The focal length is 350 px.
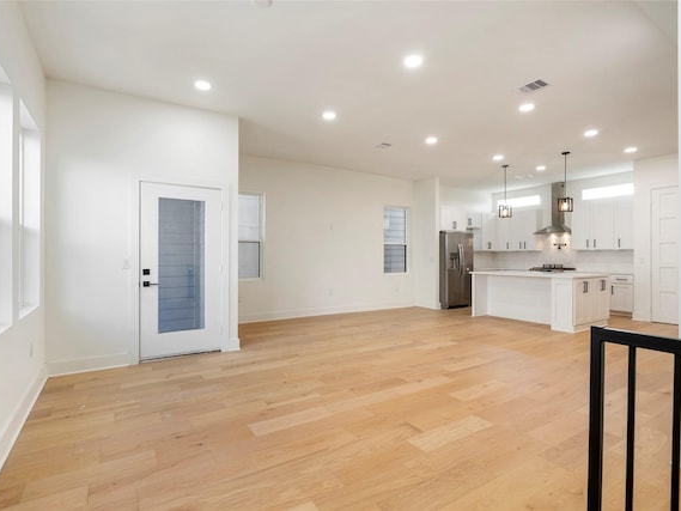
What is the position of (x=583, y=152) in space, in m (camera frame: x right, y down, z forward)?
(4.12, -1.74, 6.05)

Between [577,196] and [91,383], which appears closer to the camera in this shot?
[91,383]

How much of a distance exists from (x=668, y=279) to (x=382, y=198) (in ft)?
17.4

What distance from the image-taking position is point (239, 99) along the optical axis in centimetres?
403

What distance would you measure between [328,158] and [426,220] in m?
2.91

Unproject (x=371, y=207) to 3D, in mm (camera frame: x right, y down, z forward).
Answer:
(679, -1051, 7761)

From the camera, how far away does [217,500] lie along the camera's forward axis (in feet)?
5.65

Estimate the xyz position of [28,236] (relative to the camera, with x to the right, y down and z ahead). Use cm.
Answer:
(-288, -18, 318)

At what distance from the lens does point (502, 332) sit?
5.49m

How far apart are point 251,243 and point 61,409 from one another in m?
3.96

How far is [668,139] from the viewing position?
5.33 m

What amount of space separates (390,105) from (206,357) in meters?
3.71

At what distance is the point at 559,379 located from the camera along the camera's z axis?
3.40m

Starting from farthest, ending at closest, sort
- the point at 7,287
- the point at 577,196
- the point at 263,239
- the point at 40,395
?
1. the point at 577,196
2. the point at 263,239
3. the point at 40,395
4. the point at 7,287

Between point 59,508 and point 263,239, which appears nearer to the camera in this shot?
point 59,508

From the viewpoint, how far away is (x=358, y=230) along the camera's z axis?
24.7 feet

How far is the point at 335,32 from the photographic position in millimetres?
2840

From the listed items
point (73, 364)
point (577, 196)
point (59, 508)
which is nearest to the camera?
point (59, 508)

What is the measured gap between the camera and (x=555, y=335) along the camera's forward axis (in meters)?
5.24

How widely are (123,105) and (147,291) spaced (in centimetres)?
208

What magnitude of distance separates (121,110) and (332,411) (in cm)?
383

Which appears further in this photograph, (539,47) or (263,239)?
(263,239)

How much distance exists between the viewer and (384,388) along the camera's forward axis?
3174mm
